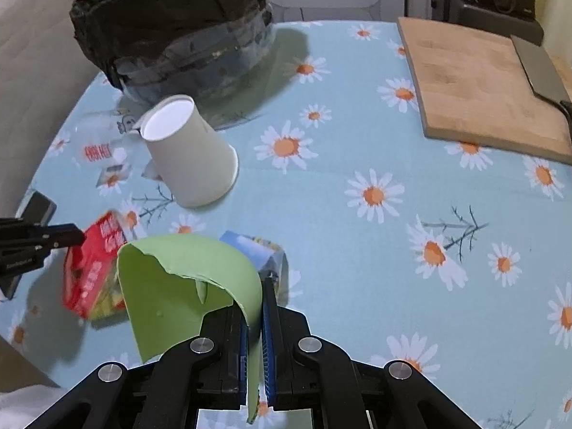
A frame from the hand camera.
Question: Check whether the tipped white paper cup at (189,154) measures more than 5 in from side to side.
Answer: No.

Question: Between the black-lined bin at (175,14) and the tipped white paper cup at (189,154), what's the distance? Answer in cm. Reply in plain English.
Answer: Straight-line distance, the black-lined bin at (175,14) to the tipped white paper cup at (189,154): 13.9 cm.

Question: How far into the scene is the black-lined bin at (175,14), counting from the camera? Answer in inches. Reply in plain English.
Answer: The camera is separated from the black-lined bin at (175,14) by 8.8 in.

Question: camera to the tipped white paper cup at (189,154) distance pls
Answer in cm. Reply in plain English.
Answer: Relative to the camera, the tipped white paper cup at (189,154) sits at a depth of 24.2 cm.

